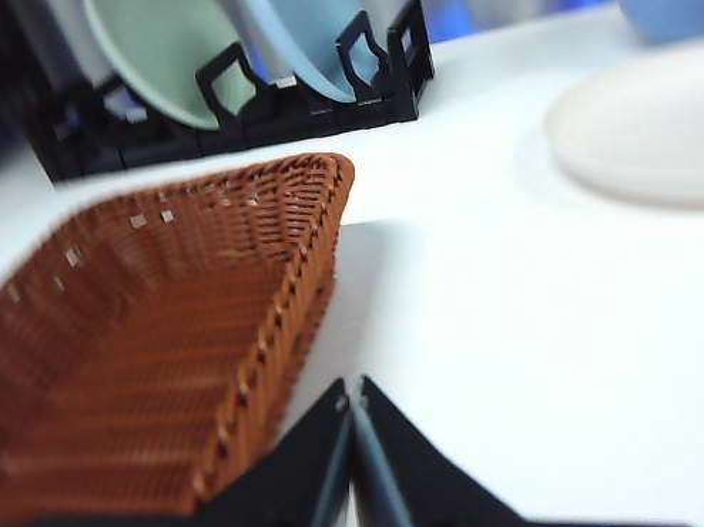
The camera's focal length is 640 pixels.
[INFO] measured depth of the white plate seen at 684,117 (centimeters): 41.9
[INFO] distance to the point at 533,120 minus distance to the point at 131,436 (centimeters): 19.4
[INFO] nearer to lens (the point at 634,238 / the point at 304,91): point at 634,238
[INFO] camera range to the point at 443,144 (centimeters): 50.5
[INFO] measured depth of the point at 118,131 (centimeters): 71.0
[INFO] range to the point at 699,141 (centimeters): 39.0
